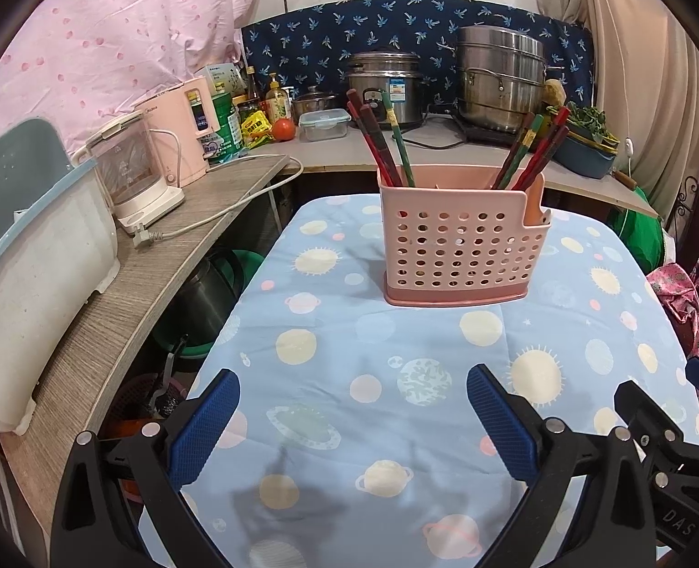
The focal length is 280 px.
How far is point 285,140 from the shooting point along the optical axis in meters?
0.793

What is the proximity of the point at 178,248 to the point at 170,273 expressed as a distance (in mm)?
59

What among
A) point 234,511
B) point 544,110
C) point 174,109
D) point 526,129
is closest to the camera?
point 234,511

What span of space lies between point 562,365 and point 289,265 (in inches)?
14.94

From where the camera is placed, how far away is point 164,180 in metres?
0.478

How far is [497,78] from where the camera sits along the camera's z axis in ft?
1.685

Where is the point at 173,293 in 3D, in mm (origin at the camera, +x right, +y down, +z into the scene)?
(-221, 12, 301)

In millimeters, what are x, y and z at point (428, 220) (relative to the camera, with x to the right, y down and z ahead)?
(72, -59, 245)

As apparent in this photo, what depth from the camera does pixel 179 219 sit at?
1.377ft

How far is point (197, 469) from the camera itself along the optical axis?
0.062m

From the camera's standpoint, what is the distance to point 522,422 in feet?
0.219

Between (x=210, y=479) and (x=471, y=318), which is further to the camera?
(x=471, y=318)

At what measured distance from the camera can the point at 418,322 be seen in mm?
303

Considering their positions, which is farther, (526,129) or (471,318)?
(471,318)

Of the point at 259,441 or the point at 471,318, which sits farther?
the point at 471,318

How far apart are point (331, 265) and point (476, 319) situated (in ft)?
0.677

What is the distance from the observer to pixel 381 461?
20.1 cm

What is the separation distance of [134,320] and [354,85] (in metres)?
0.842

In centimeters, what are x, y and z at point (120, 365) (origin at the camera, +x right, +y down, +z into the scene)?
(-24.2, 8.5, 21.3)

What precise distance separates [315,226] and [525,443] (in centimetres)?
45.6

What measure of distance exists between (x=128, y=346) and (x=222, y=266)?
408 millimetres

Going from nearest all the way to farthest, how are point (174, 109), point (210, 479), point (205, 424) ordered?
point (205, 424), point (210, 479), point (174, 109)

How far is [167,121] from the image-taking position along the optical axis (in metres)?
0.444
